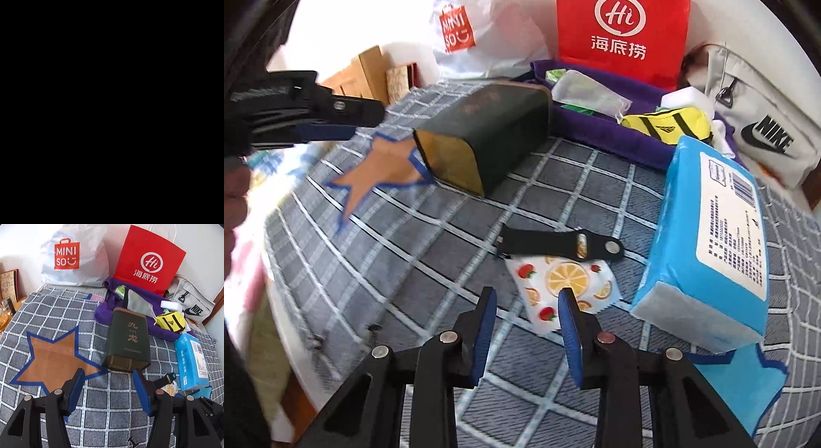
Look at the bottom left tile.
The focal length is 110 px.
Q1. Distance of the purple cloth at (103, 312) from the lens?
A1. 26 cm

Q2. For this image, determine the depth of the brown star at (53, 356).
A2. 19 cm

Q3. In this picture, how far from the camera is the dark green box at (128, 342)?
A3. 18 cm

Q4. If I drew a straight line from the dark green box at (128, 342) to the brown star at (53, 356), how long would it be?
A4. 14 cm

